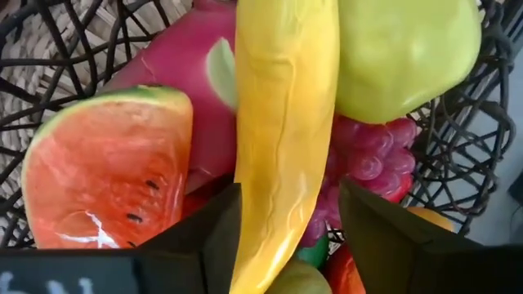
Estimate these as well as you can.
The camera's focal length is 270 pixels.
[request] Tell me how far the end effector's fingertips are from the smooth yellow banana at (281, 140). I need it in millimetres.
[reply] About 25 millimetres.
